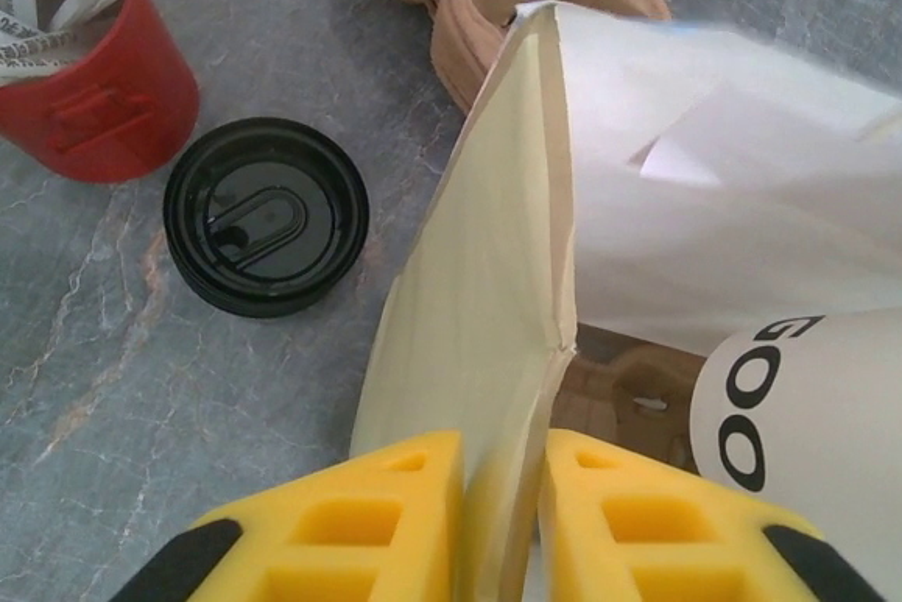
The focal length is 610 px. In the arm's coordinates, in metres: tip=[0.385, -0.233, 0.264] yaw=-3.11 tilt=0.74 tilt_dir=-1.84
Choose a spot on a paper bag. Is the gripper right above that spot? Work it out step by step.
Paper bag: pixel (472, 353)
Where the gripper would land: (498, 456)
Error right in the image ≈ -0.001 m
Error up in the image ≈ 0.016 m
Image right, in the arm's axes = (cos(yaw), sin(yaw)) = (cos(-3.11), sin(-3.11)) = (-1.000, -0.032)
Image up, in the arm's axes = (-sin(yaw), cos(yaw)) = (0.032, -1.000)
Move = error right × image right + error up × image up = -0.001 × (-1.000, -0.032) + 0.016 × (0.032, -1.000) = (0.002, -0.016) m
New position = tip + move = (0.385, -0.233) + (0.002, -0.016) = (0.387, -0.249) m
Length of the move = √(0.002² + (-0.016)²) = 0.016 m
Lined up (within 0.02 m)? 0.016 < 0.02, so yes
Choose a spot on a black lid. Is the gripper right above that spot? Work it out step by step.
Black lid: pixel (265, 203)
Where the gripper would land: (498, 456)
Error right in the image ≈ -0.063 m
Error up in the image ≈ 0.097 m
Image right, in the arm's axes = (cos(yaw), sin(yaw)) = (cos(-3.11), sin(-3.11)) = (-1.000, -0.032)
Image up, in the arm's axes = (-sin(yaw), cos(yaw)) = (0.032, -1.000)
Move = error right × image right + error up × image up = -0.063 × (-1.000, -0.032) + 0.097 × (0.032, -1.000) = (0.066, -0.095) m
New position = tip + move = (0.385, -0.233) + (0.066, -0.095) = (0.451, -0.328) m
Length of the move = √(0.066² + (-0.095)²) = 0.116 m
Lined up (within 0.02 m)? 0.116 ≥ 0.02, so no
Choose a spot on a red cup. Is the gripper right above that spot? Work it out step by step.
Red cup: pixel (109, 119)
Where the gripper would land: (498, 456)
Error right in the image ≈ -0.125 m
Error up in the image ≈ 0.122 m
Image right, in the arm's axes = (cos(yaw), sin(yaw)) = (cos(-3.11), sin(-3.11)) = (-1.000, -0.032)
Image up, in the arm's axes = (-sin(yaw), cos(yaw)) = (0.032, -1.000)
Move = error right × image right + error up × image up = -0.125 × (-1.000, -0.032) + 0.122 × (0.032, -1.000) = (0.129, -0.118) m
New position = tip + move = (0.385, -0.233) + (0.129, -0.118) = (0.514, -0.351) m
Length of the move = √(0.129² + (-0.118)²) = 0.175 m
Lined up (within 0.02 m)? 0.175 ≥ 0.02, so no
